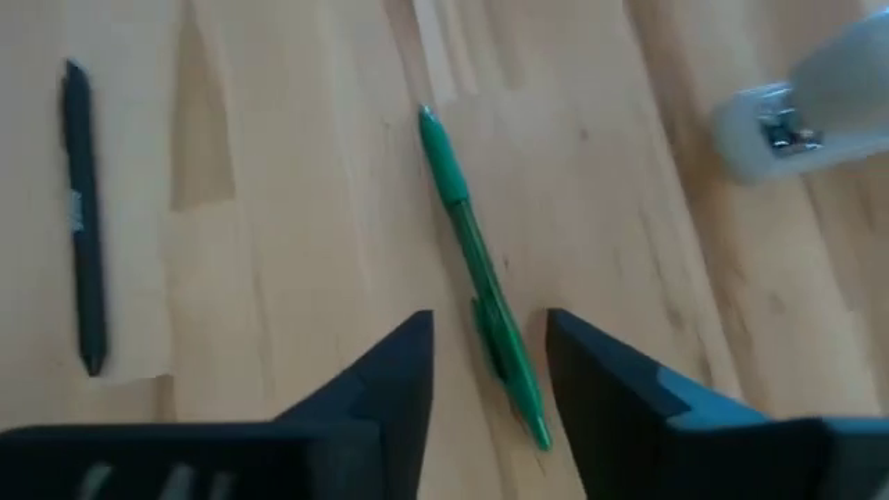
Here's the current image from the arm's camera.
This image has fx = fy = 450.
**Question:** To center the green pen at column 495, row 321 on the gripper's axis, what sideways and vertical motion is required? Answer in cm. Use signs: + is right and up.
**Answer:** 0.6, -3.0

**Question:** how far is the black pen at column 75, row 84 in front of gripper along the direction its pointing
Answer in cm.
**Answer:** 12.6

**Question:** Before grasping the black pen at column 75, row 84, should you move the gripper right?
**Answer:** No

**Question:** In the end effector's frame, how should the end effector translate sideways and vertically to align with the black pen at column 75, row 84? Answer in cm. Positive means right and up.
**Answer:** -18.7, 5.5

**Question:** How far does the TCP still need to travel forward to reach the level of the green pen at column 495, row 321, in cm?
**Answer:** 5.7

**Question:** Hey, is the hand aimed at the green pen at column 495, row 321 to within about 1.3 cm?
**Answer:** No

